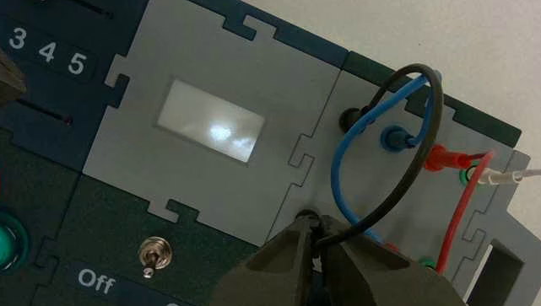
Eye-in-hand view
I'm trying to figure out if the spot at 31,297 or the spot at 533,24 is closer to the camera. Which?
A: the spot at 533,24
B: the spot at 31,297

B

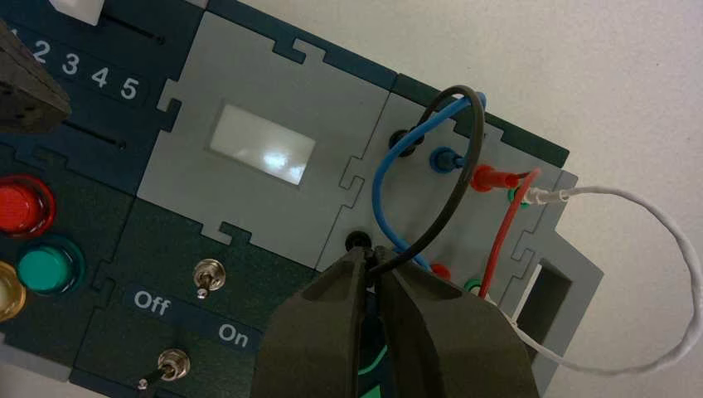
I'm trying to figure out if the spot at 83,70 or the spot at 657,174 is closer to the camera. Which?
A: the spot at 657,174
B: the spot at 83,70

B

